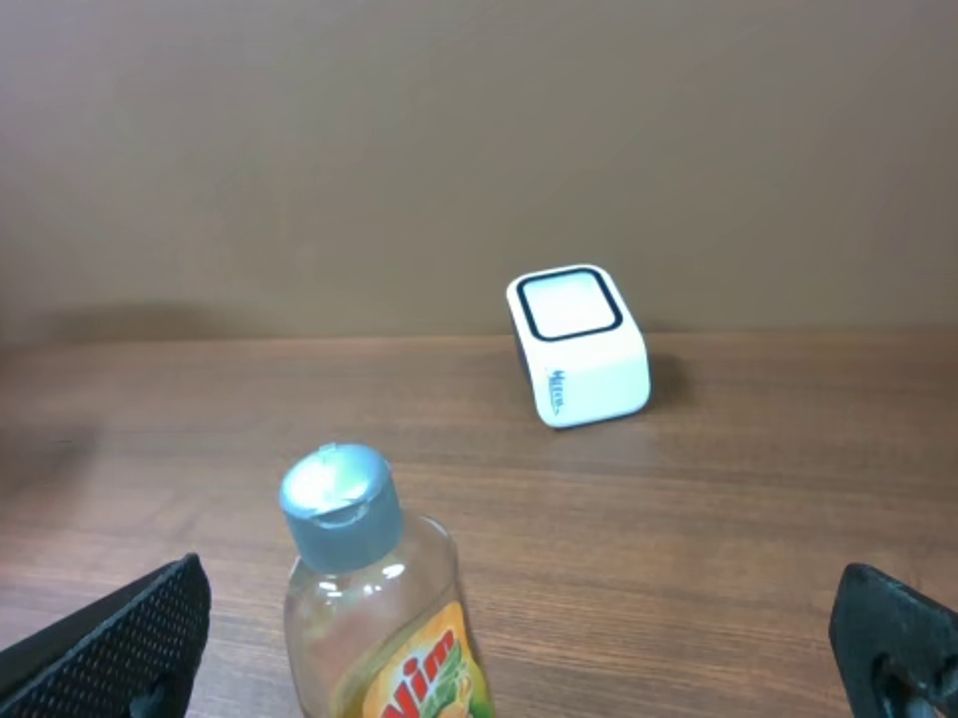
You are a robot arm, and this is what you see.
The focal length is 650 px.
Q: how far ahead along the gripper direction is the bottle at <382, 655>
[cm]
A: The bottle at <382, 655> is 6.2 cm ahead.
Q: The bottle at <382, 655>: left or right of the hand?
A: I'm going with left.
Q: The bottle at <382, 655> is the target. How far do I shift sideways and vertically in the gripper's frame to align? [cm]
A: The gripper should go 4.0 cm left and 8.5 cm down.
